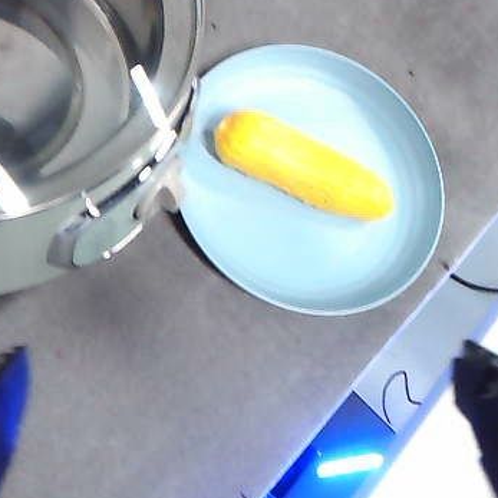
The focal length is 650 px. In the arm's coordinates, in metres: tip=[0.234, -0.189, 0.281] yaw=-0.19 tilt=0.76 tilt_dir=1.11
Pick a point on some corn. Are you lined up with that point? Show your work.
Corn: at (303, 165)
Where the gripper would land if it went straight down: (129, 443)
Error right in the picture: about 0.100 m
Error up in the picture: about 0.172 m
Picture right, in the arm's axes = (cos(yaw), sin(yaw)) = (cos(-0.19), sin(-0.19)) = (0.982, -0.189)
Picture up, in the arm's axes = (-sin(yaw), cos(yaw)) = (0.189, 0.982)
Move = error right * picture right + error up * picture up = 0.100 * (0.982, -0.189) + 0.172 * (0.189, 0.982) = (0.131, 0.150) m
Target = tip + move = (0.234, -0.189) + (0.131, 0.150) = (0.365, -0.039) m
Distance to move = sqrt(0.131^2 + 0.150^2) = 0.199 m
Lined up (within 0.02 m)? 0.199 >= 0.02, so no
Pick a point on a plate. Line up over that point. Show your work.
Plate: at (261, 254)
Where the gripper would land if it went straight down: (129, 443)
Error right in the picture: about 0.080 m
Error up in the picture: about 0.119 m
Picture right, in the arm's axes = (cos(yaw), sin(yaw)) = (cos(-0.19), sin(-0.19)) = (0.982, -0.189)
Picture up, in the arm's axes = (-sin(yaw), cos(yaw)) = (0.189, 0.982)
Move = error right * picture right + error up * picture up = 0.080 * (0.982, -0.189) + 0.119 * (0.189, 0.982) = (0.101, 0.102) m
Target = tip + move = (0.234, -0.189) + (0.101, 0.102) = (0.335, -0.087) m
Distance to move = sqrt(0.101^2 + 0.102^2) = 0.144 m
Lined up before the move (within 0.02 m)? 0.144 >= 0.02, so no
